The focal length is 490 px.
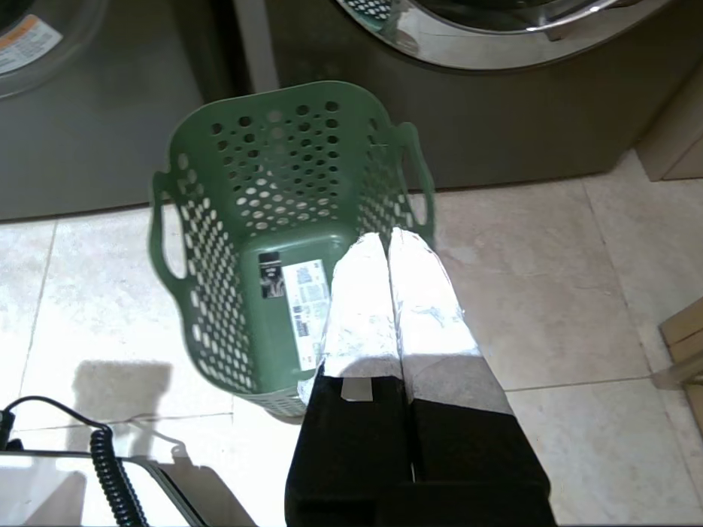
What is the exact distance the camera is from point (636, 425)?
73.8 cm

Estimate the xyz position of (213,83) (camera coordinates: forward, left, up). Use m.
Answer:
(0.701, 0.200, 0.261)

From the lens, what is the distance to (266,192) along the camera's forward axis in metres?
0.77

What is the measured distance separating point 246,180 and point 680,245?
2.565 ft

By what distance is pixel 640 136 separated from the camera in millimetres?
860

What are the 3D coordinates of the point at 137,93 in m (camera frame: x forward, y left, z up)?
(0.681, 0.302, 0.240)

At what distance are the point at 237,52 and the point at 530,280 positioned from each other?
0.60 m

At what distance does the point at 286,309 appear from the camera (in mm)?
813

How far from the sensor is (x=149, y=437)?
722 millimetres

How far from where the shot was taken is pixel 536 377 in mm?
770

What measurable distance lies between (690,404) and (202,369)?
737 mm

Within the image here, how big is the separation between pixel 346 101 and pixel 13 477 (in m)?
0.57

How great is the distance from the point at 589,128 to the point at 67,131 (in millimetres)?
825

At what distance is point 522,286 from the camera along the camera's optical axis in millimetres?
841

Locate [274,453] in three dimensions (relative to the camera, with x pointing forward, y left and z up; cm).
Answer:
(71.2, 11.5, -28.1)

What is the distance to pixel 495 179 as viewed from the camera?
89.7cm

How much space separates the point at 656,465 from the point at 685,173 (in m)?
0.54

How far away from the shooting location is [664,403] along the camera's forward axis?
29.75 inches
